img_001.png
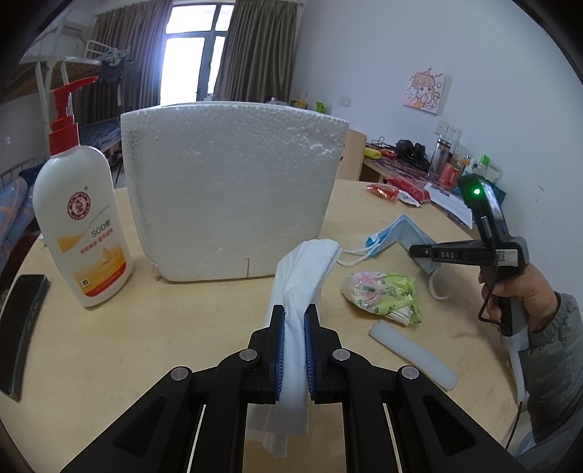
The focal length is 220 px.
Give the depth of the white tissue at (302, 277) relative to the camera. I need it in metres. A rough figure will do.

0.13 m

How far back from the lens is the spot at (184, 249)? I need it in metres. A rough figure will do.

0.18 m

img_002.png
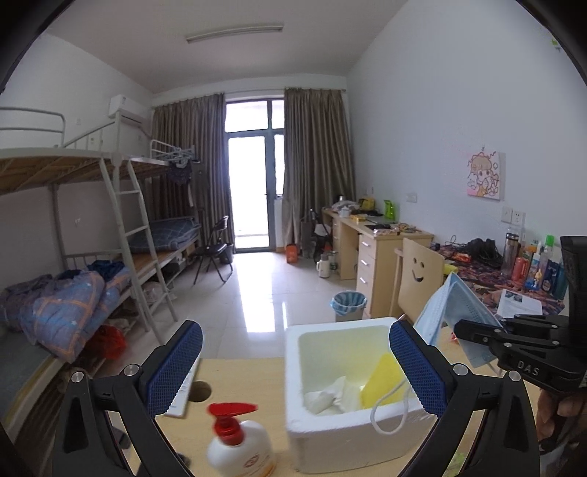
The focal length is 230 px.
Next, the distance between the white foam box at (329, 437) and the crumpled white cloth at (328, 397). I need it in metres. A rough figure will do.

0.06 m

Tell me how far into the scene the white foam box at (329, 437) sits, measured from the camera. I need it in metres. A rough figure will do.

0.16 m

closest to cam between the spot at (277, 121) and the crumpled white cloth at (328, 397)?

the crumpled white cloth at (328, 397)

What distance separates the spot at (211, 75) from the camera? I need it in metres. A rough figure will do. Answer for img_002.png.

2.63 m

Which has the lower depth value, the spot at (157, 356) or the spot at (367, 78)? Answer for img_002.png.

the spot at (157, 356)

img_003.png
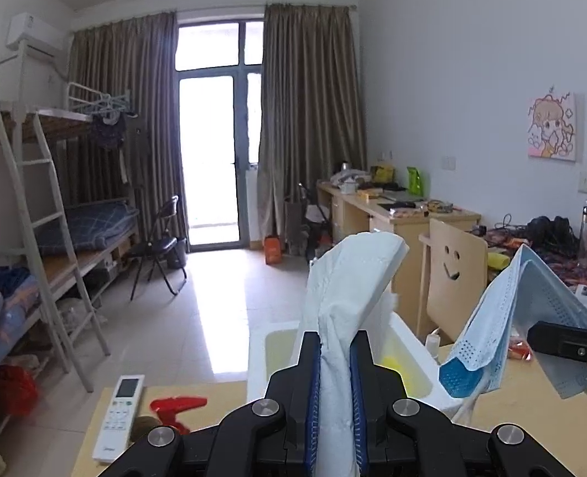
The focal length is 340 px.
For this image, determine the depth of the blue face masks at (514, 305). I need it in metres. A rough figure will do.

0.14 m

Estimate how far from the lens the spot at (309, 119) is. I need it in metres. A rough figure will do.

3.48 m

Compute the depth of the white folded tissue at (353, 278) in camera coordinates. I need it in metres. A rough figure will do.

0.13 m

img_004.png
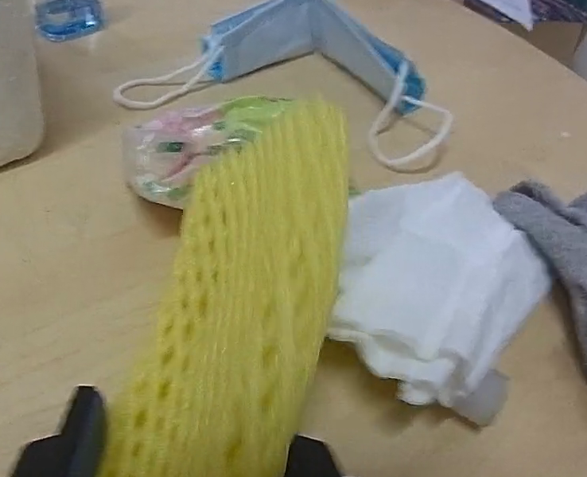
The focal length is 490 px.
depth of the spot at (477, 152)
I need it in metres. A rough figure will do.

0.26 m

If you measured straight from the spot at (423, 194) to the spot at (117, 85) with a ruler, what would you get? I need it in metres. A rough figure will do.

0.17 m

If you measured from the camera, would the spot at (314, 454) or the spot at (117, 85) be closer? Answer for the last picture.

the spot at (314, 454)

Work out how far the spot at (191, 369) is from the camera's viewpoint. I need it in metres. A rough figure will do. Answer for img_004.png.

0.11 m

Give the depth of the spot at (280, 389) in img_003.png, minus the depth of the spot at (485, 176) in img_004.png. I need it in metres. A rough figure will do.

-0.15 m

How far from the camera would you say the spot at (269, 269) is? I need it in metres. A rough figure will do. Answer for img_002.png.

3.01 m

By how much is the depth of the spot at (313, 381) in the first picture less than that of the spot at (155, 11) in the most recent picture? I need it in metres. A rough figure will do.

0.27 m

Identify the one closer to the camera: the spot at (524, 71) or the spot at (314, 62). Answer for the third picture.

the spot at (524, 71)

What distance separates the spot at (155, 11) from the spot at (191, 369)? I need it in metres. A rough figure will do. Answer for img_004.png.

0.32 m

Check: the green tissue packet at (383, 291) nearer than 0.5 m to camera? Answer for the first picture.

yes

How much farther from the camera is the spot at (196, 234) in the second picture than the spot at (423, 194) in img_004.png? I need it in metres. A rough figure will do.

3.03 m

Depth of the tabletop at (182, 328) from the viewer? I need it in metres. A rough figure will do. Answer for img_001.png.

0.17 m

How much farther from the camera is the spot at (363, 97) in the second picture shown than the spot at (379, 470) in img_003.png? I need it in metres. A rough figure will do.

2.50 m

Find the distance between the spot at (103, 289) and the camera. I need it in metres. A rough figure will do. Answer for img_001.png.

0.16 m

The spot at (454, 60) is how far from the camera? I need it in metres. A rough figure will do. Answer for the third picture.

1.78 m

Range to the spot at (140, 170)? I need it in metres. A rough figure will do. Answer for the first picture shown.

0.12 m

